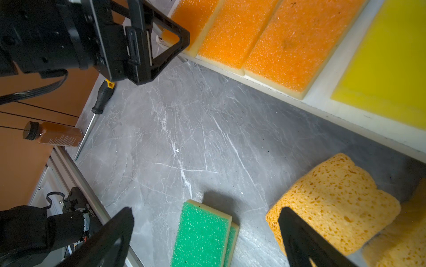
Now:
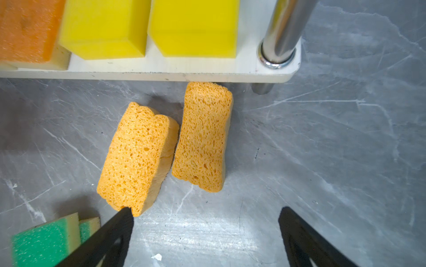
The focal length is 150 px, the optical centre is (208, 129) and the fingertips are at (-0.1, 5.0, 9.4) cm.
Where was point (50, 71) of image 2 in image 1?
[281, 92]
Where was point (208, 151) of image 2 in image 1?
out of view
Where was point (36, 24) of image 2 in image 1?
[302, 49]
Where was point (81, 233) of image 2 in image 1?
[229, 237]
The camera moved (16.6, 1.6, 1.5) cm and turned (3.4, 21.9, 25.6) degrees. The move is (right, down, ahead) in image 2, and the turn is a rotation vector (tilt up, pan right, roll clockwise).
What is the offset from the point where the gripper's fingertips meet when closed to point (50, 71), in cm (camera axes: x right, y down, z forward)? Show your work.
Same point in image 1: (281, 92)
Lens distortion: small
Corrected for the turn = (281, 92) rotated by (-3.4, -21.9, -25.6) degrees = (201, 90)
Disparity in x = 201 - 50 = 151 px
Pixels from centre = 201 - 208 = -7 px
Depth = (focal length · move right - pixels from centre · move ahead) / disparity = (150 · 16.6 - (-7) · 1.5) / 151 = (2490 - (-10.5)) / 151 = 2500.5 / 151 = 16.6 cm
Right of the camera ≈ -17.5 cm
Down from the camera ≈ -6.0 cm
From the fingertips = (right, down, depth) - fingertips = (-17.5, -6.0, 16.6) - (-0.1, 5.0, 9.4) = (-17.4, -11.0, 7.2) cm
Between the fingers? no
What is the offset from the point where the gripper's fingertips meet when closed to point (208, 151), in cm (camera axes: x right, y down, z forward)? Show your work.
Same point in image 1: out of view, so can't triangulate
Depth by eye ≈ 16.4 cm
Right of the camera = (x - centre x) · depth / focal length = (208 - 208) · 16.4 / 150 = 0.0 cm
Down from the camera = (y - centre y) · depth / focal length = (151 - 129) · 16.4 / 150 = 2.4 cm
From the fingertips = (right, down, depth) - fingertips = (0.0, 2.4, 16.4) - (-0.1, 5.0, 9.4) = (0.1, -2.6, 7.0) cm
Between the fingers? no
